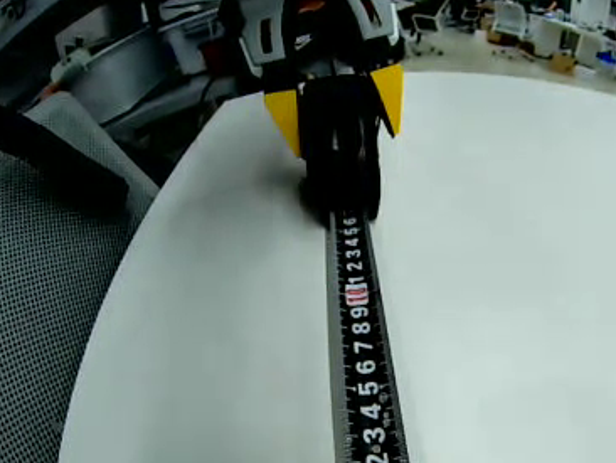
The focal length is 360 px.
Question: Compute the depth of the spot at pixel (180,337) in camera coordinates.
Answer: I'd say 18.0cm.

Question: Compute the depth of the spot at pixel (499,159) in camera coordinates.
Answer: I'd say 24.9cm.

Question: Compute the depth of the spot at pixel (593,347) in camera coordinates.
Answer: I'd say 12.0cm.

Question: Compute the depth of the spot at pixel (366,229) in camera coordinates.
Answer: I'd say 20.2cm.

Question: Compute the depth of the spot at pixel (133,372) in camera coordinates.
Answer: I'd say 16.9cm.

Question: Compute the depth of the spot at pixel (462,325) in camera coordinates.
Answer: I'd say 14.7cm.

